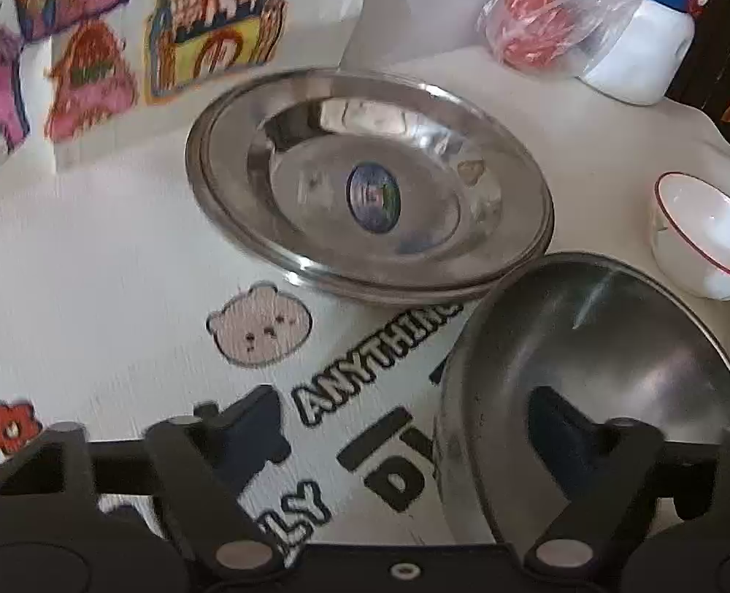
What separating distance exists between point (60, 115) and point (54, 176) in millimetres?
30

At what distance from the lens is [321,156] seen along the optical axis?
0.865 feet

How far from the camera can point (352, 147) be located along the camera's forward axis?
0.273 m

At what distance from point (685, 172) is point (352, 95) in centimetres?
27.7

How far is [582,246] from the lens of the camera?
279mm

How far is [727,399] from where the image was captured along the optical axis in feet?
0.524

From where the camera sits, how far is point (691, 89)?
645mm

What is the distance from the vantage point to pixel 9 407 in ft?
0.516

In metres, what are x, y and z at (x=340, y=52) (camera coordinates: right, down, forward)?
(-0.017, -0.154, 0.322)

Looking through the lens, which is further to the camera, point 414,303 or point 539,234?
point 539,234

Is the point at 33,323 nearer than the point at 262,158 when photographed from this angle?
Yes

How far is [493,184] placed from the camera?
0.851ft

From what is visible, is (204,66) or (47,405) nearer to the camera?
(47,405)

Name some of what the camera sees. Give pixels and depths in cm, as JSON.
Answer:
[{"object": "stacked steel plates", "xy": [371, 187], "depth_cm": 25.9}]

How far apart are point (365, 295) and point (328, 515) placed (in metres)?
0.074

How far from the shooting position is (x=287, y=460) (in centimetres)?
17.3

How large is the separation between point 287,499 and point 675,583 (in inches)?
5.24

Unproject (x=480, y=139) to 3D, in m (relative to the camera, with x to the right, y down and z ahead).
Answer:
(0.061, -0.083, 0.276)
